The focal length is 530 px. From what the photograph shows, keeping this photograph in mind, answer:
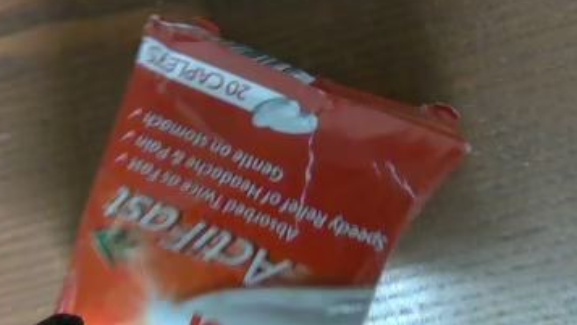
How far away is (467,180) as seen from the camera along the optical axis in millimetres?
135

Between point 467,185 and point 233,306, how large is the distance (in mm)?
68

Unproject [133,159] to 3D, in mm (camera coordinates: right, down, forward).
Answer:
(-31, -1, 109)

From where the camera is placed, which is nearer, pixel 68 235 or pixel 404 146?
pixel 404 146

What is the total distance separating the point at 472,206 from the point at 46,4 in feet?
0.415

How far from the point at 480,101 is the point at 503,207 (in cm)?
2.9

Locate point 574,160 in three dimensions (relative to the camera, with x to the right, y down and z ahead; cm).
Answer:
(7.4, 0.0, 13.0)

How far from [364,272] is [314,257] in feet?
0.033

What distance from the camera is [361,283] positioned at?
0.336 ft

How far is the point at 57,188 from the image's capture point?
0.498 feet

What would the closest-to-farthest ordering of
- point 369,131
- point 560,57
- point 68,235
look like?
point 369,131, point 560,57, point 68,235

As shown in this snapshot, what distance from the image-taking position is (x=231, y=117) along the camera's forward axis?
0.340 feet

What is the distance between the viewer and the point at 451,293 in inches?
5.49

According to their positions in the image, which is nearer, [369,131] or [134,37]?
[369,131]

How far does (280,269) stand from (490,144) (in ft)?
0.216

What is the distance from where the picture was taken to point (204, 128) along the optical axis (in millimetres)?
105

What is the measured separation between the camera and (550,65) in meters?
0.128

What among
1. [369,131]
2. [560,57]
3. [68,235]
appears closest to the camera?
[369,131]

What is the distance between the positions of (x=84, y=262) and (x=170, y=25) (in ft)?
0.173

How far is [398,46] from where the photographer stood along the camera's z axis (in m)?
0.133

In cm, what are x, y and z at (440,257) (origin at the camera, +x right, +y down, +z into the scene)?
(4.1, 2.6, 13.9)

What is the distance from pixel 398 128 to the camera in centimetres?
10.3

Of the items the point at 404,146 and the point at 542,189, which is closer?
the point at 404,146
